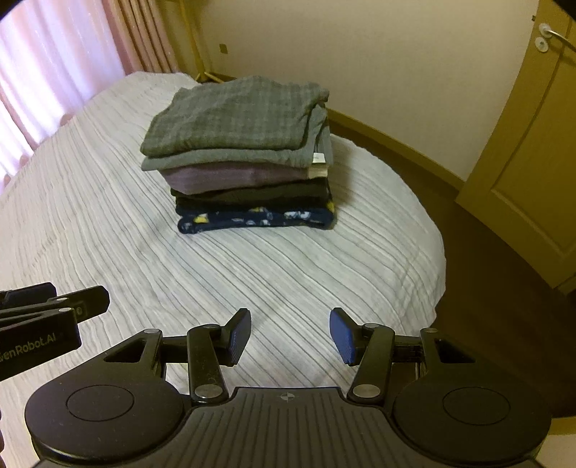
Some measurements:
(1) Need depth of pixel [467, 301] from the camera.
Solution: 97.5 cm.
(2) what depth is pixel [187, 125] at
Solution: 39.4 cm.
(3) Depth difference? pixel [396, 315] vs. pixel [227, 418].
Solution: 37.9 cm.
